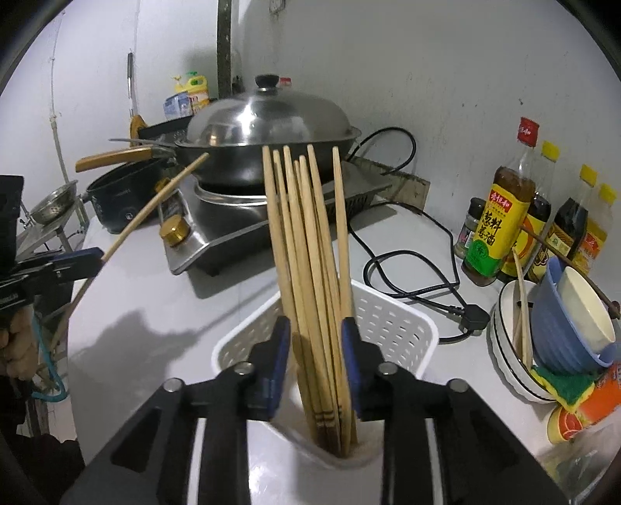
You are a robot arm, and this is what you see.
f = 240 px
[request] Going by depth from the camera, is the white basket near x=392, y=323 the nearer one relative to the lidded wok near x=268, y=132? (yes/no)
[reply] Yes.
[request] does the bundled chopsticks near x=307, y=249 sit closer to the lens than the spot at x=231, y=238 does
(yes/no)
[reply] Yes.
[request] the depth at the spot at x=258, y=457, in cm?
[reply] 15.0
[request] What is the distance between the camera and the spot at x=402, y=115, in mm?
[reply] 417
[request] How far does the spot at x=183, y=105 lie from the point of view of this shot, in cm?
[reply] 70.7
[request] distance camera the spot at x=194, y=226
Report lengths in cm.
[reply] 28.5
